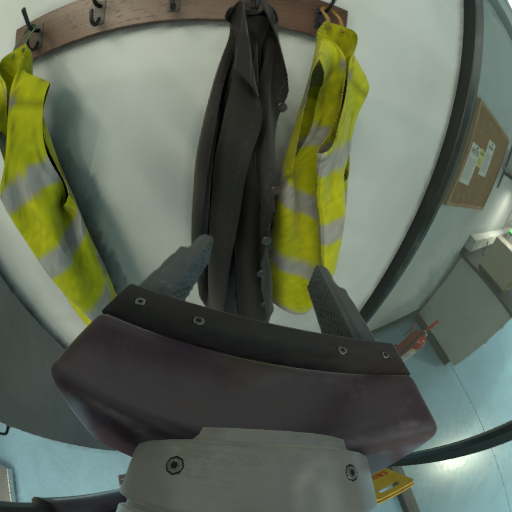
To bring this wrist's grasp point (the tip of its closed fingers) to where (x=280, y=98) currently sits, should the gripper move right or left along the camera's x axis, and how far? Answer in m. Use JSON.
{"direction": "right", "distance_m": 0.037}

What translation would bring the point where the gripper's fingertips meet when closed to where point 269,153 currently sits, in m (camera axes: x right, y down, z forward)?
(0.018, -0.179, 0.160)

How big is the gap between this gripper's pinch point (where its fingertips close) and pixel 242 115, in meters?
0.244

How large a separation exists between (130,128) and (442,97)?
0.919 meters

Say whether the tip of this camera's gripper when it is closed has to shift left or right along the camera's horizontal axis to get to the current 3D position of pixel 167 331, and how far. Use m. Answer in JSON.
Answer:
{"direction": "left", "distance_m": 0.031}

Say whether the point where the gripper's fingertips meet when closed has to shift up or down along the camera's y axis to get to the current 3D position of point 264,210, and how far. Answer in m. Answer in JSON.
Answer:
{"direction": "up", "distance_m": 0.087}

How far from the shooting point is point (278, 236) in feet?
1.702

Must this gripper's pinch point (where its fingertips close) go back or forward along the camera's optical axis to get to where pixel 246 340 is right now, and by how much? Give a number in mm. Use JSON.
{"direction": "back", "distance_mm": 122}

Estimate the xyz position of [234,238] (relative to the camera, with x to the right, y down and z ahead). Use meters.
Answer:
(-0.039, -0.031, 0.394)

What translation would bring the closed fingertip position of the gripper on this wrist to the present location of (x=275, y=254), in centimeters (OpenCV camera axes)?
(4.4, -1.0, 37.6)

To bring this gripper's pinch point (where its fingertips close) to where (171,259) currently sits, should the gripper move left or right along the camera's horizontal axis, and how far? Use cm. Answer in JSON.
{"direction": "left", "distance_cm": 5.4}

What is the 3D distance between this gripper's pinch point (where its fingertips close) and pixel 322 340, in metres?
0.117

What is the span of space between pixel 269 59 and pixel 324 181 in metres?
0.233

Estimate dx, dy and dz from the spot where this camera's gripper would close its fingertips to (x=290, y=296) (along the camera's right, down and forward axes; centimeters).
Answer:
(9.4, 11.1, 43.9)

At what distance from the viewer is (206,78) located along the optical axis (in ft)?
1.042

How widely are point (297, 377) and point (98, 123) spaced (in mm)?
505

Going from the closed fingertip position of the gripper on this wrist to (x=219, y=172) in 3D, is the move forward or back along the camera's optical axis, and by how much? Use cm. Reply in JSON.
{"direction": "forward", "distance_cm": 15.7}

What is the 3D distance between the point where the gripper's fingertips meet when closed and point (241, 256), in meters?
0.254

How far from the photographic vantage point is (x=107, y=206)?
425 mm

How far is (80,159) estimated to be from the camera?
33.3 centimetres
